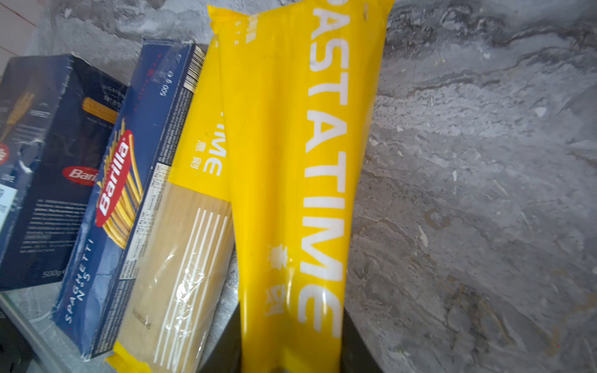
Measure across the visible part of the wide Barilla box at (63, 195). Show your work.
True size ~ 19.0 cm
Edge pixels: (63, 55), (63, 274)
Size in the image = 274 - 55 = 219 px
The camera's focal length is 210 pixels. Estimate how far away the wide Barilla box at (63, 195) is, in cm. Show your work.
Depth = focal length * true size / size in the image = 210 * 19.0 / 219 = 18.2 cm
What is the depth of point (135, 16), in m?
0.287
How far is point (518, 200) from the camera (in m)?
0.123
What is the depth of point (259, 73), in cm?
10.1
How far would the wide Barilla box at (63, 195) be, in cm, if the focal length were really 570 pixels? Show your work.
Depth = focal length * true size / size in the image = 570 * 19.0 / 219 = 49.5 cm
